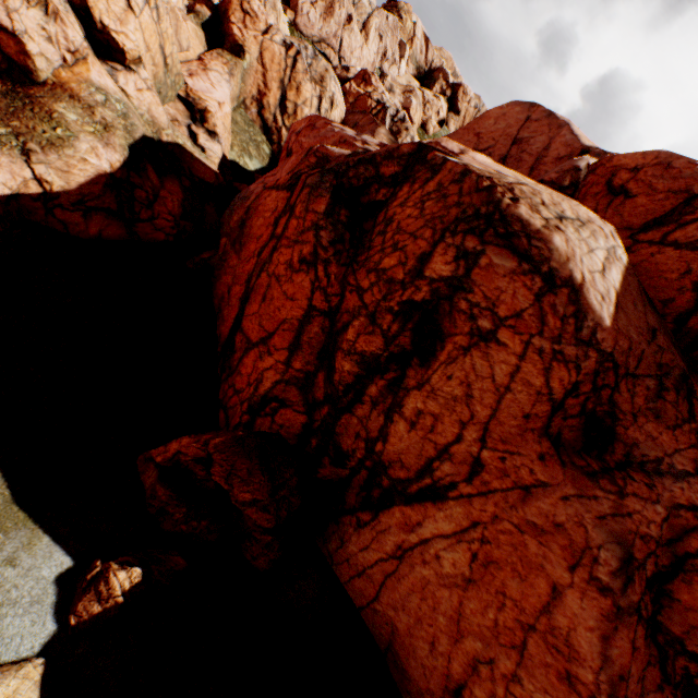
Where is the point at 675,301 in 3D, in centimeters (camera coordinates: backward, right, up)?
(-1316, 1231, 179)

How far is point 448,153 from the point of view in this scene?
11.4 m

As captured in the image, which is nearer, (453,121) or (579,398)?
(579,398)

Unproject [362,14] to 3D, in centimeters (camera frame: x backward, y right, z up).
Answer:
(-4181, 163, 4005)

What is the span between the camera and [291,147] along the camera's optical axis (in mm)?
17094

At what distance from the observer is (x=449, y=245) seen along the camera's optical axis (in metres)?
9.27

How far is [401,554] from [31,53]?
72.5 feet

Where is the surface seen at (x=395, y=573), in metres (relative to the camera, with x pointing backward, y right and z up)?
(-10.24, 1.36, -6.58)

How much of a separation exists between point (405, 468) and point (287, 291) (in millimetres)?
6646

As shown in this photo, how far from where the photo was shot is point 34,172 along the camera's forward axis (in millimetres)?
12945

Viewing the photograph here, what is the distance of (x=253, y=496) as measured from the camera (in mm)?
9375

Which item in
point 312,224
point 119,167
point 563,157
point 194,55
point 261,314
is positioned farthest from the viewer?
point 563,157

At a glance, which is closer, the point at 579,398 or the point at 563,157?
the point at 579,398

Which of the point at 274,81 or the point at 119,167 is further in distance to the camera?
the point at 274,81

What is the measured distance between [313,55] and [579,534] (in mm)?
37889

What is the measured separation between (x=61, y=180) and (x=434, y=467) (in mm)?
17173

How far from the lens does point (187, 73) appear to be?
901 inches

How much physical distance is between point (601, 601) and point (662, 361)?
20.7 feet

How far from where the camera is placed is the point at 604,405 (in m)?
9.40

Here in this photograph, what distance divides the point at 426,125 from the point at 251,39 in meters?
35.6

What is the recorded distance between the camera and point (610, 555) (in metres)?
8.60

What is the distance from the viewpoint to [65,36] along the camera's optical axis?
13.9 metres

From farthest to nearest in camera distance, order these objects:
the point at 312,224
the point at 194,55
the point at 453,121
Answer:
the point at 453,121
the point at 194,55
the point at 312,224
